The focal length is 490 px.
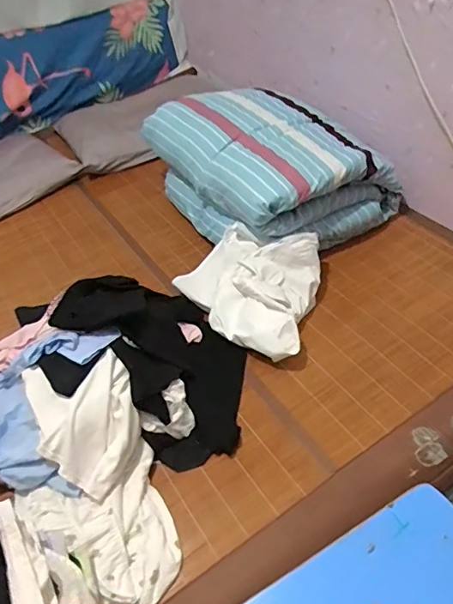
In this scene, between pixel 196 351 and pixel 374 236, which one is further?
pixel 374 236

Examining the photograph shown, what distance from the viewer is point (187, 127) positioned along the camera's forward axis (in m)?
1.417

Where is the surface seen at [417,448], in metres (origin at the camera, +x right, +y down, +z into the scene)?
(0.378, 0.290, 0.961)

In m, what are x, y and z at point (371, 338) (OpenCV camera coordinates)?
(0.351, 0.088, 1.178)

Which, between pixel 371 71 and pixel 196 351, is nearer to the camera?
pixel 196 351

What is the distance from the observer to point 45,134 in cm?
208.8

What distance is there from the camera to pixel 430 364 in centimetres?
110.2

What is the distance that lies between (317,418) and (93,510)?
484 millimetres

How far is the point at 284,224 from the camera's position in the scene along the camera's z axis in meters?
1.221

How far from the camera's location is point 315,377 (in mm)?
1118

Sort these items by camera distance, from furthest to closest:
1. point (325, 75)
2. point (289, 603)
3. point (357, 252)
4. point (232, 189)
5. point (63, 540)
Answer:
1. point (325, 75)
2. point (357, 252)
3. point (232, 189)
4. point (63, 540)
5. point (289, 603)

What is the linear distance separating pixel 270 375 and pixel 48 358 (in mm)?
489

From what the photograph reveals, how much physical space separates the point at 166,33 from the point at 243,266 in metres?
1.447

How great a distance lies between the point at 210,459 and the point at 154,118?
1072mm

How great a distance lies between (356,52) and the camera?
1494 millimetres

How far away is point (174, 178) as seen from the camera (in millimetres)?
1623

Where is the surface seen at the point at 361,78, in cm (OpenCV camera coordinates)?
(42.2, -69.7, 152.1)

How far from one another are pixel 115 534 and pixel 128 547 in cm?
3.3

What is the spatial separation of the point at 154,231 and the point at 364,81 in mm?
812

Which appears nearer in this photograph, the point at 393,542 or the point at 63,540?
the point at 393,542

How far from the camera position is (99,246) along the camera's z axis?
5.113ft

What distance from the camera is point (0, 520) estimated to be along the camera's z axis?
675 millimetres

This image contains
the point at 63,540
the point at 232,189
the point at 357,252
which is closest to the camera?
the point at 63,540
